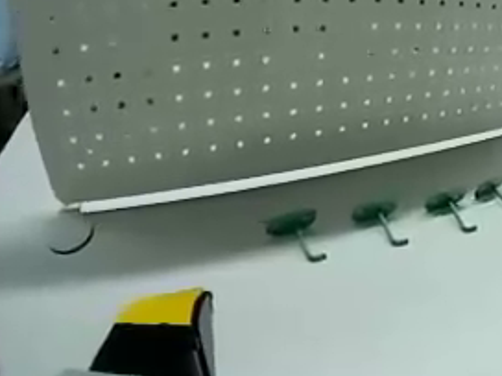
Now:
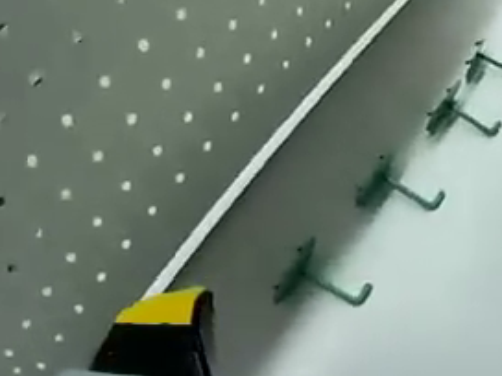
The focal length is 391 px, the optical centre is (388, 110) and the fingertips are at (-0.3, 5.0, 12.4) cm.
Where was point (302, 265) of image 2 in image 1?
[297, 225]
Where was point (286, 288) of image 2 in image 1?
[277, 231]
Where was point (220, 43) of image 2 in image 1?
[307, 88]
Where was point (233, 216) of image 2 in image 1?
[262, 190]
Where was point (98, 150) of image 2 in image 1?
[209, 91]
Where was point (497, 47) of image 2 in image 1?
out of view
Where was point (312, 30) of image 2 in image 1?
[371, 119]
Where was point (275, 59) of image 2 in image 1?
[337, 121]
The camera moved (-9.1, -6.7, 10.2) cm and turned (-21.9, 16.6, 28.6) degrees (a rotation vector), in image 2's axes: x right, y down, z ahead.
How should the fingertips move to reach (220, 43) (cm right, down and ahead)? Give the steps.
In image 1: (307, 88)
Lens distortion: too large to triangulate
Depth ≈ 20.2 cm
Right of the camera ≈ -9.4 cm
Down from the camera ≈ -3.7 cm
Offset = (right, down, depth) - fingertips = (-9.4, -3.7, 20.2) - (-0.3, 5.0, 12.4) = (-9.1, -8.7, 7.8) cm
Between the fingers? no
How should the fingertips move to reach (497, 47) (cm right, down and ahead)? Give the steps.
In image 1: out of view, so can't triangulate
Depth ≈ 32.3 cm
Right of the camera ≈ 9.3 cm
Down from the camera ≈ -5.4 cm
Offset = (right, down, depth) - fingertips = (9.3, -5.4, 32.3) - (-0.3, 5.0, 12.4) = (9.6, -10.4, 19.9) cm
Between the fingers? no
